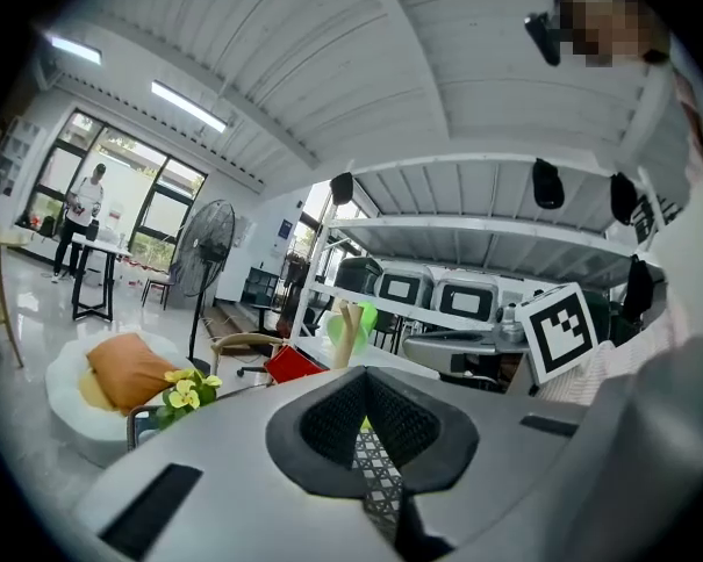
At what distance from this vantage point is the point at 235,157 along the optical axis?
8.712 ft

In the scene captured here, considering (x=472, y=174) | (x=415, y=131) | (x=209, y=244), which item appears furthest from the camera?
(x=415, y=131)

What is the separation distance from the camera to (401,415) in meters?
0.071

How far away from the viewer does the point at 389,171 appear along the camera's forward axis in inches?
40.13

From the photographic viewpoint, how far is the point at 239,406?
0.058 meters

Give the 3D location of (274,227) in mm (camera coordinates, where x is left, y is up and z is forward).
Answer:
(1866, 1310, 4004)

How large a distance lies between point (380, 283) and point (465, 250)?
549 mm

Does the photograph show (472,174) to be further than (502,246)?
Yes

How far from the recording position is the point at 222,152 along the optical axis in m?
2.524

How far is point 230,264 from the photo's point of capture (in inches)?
128.10

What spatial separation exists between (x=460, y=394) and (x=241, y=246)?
417.5 centimetres

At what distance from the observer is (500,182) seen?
735 mm

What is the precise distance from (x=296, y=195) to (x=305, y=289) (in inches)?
160.79

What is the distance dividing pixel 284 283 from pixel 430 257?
381.1cm

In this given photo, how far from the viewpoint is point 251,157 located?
2595 mm

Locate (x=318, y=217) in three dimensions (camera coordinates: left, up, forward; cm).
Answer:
(97.0, 187.2, 499.4)

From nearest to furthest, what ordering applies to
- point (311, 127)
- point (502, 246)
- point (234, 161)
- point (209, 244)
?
point (502, 246) → point (209, 244) → point (311, 127) → point (234, 161)

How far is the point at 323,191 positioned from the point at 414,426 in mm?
5639

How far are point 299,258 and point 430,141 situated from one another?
4.023m

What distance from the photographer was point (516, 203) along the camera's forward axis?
81.0 centimetres

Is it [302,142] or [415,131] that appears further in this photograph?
[302,142]

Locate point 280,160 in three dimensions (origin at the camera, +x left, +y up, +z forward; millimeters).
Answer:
(1238, 2065, 2583)

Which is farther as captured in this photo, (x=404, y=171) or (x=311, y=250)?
(x=311, y=250)
